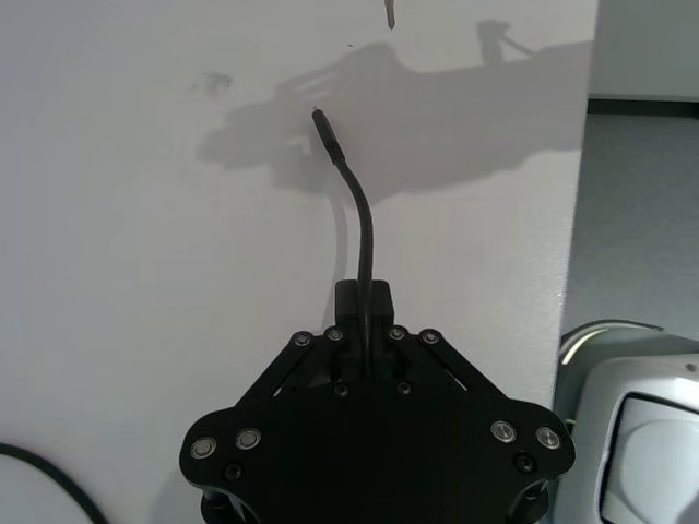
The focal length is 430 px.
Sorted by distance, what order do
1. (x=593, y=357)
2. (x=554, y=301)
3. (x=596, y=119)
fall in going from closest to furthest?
(x=554, y=301), (x=593, y=357), (x=596, y=119)

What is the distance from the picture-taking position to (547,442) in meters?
0.100

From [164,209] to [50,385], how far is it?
0.106m

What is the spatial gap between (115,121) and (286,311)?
0.171 m

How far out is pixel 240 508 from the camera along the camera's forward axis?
0.294 ft

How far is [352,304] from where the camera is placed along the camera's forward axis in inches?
6.33

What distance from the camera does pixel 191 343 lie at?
0.209 m

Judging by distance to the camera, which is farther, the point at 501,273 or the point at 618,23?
the point at 618,23

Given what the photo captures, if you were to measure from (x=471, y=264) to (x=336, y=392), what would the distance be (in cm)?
10.9

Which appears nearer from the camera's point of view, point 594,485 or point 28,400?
point 28,400

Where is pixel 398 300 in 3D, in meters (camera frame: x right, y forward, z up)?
(0.022, 0.198, -0.015)

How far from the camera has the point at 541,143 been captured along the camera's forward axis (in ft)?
0.689

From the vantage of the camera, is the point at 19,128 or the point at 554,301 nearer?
the point at 554,301

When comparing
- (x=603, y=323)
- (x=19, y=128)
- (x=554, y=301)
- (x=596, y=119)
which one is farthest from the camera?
(x=596, y=119)

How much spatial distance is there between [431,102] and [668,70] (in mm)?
1024

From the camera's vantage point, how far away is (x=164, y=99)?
26.3cm

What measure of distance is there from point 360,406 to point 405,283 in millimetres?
99

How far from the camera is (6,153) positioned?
0.272 m

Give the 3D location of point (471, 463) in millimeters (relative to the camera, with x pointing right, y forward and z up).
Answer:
(27, 94, -43)

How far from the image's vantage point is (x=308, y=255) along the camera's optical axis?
0.212 m

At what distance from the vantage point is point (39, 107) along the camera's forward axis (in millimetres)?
280

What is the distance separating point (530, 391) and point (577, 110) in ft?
0.457

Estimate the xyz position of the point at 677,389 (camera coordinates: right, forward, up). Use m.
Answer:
(0.423, 0.551, -0.158)
